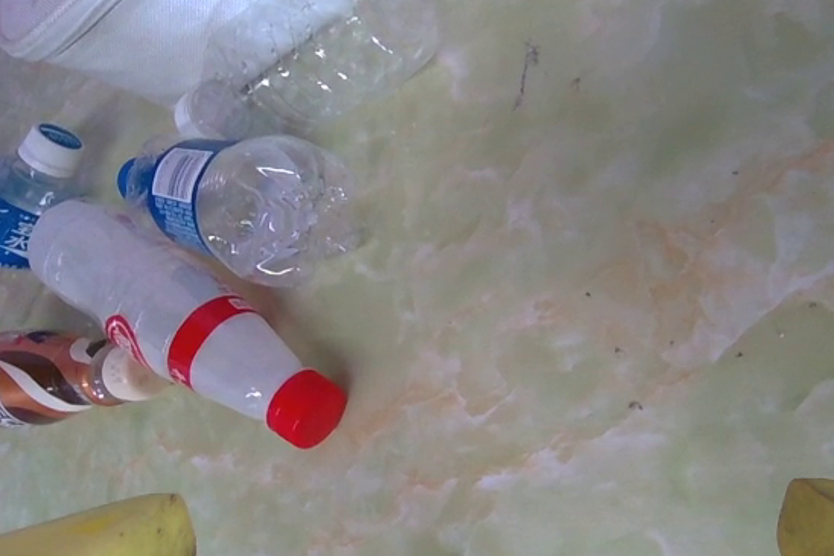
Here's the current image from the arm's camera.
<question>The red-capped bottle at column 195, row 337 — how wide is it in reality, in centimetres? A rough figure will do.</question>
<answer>5cm</answer>
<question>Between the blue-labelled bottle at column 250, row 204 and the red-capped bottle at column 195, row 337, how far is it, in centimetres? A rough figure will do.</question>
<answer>7cm</answer>
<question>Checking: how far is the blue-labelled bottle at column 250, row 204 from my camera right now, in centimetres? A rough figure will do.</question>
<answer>24cm</answer>
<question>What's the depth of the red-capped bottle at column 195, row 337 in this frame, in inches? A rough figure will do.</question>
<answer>10in</answer>
